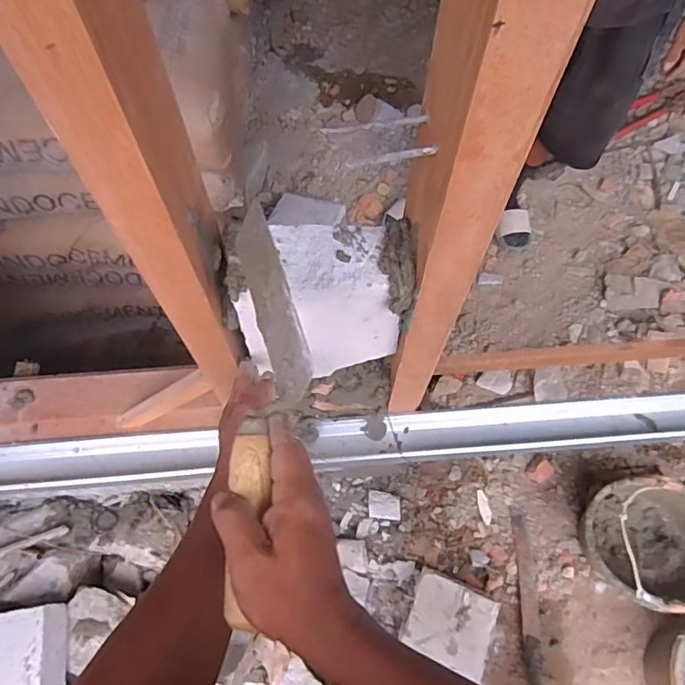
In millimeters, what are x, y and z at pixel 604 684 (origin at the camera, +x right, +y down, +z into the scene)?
(551, 719, 1103)

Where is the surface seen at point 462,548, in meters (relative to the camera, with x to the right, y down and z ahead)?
(0.275, 0.475, 1.209)

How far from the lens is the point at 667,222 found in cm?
150.6

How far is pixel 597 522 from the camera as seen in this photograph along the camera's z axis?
3.679 feet

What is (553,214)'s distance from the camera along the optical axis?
1561mm

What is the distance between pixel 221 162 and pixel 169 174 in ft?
1.749

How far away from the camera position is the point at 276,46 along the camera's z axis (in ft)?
5.912

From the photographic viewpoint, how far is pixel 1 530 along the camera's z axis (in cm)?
114.2

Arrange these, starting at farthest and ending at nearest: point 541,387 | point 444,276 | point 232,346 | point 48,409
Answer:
point 541,387
point 48,409
point 232,346
point 444,276

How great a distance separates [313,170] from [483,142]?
1352 millimetres

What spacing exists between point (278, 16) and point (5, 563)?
6.124 feet

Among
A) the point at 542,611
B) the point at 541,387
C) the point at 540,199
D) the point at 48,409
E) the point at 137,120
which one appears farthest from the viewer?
the point at 540,199

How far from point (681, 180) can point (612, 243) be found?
0.308m

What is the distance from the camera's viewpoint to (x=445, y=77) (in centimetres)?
36.1

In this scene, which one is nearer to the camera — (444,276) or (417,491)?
(444,276)

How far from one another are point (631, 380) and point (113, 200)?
53.46 inches

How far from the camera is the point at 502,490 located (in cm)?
124.8

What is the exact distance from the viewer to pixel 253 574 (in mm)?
314

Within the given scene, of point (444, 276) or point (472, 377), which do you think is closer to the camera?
point (444, 276)

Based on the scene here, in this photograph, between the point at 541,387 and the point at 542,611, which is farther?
the point at 541,387

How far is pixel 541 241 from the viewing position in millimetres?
1525

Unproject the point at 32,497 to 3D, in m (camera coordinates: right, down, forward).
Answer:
(-0.717, 0.359, 1.213)

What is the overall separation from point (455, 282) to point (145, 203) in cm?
27.3
